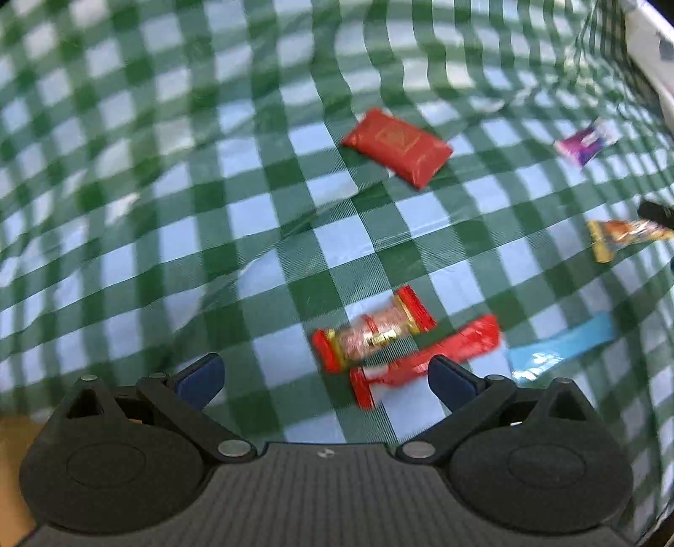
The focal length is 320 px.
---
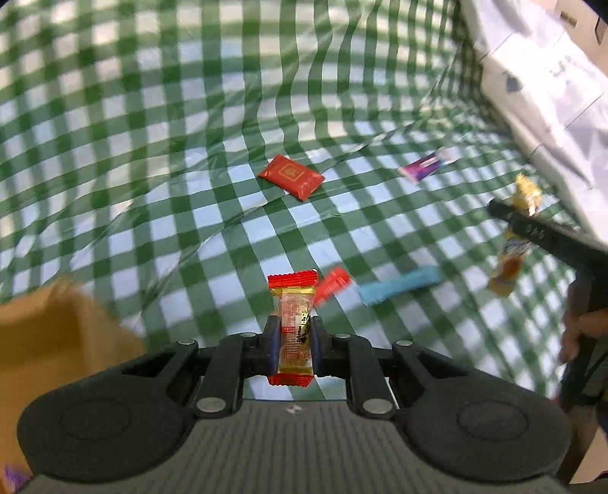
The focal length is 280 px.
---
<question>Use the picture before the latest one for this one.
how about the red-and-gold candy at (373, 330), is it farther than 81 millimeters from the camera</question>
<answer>Yes</answer>
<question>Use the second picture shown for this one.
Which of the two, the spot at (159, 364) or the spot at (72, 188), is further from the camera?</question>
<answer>Between the spot at (159, 364) and the spot at (72, 188), the more distant from the lens is the spot at (72, 188).</answer>
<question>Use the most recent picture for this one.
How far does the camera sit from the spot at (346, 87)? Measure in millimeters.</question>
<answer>The distance between the lens and the spot at (346, 87) is 428 millimeters.</answer>
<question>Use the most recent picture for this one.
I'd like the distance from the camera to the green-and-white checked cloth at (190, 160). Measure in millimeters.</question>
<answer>As far as I can tell, the green-and-white checked cloth at (190, 160) is 353 millimeters from the camera.</answer>
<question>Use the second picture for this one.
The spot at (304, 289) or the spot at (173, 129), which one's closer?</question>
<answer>Of the spot at (173, 129) and the spot at (304, 289), the lower depth value goes to the spot at (304, 289).</answer>
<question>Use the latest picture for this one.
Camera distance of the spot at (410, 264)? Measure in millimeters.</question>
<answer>From where the picture was taken, the spot at (410, 264) is about 323 millimeters away.</answer>
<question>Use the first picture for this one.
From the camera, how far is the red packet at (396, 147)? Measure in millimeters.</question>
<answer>The red packet at (396, 147) is at a depth of 214 millimeters.</answer>
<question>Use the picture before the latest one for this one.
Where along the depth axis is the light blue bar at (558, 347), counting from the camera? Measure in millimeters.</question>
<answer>The camera is separated from the light blue bar at (558, 347) by 167 millimeters.</answer>
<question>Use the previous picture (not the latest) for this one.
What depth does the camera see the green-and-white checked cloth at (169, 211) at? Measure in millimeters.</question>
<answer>In camera coordinates, the green-and-white checked cloth at (169, 211) has a depth of 208 millimeters.</answer>
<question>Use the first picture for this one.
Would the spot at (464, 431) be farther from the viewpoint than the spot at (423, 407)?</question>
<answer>No</answer>
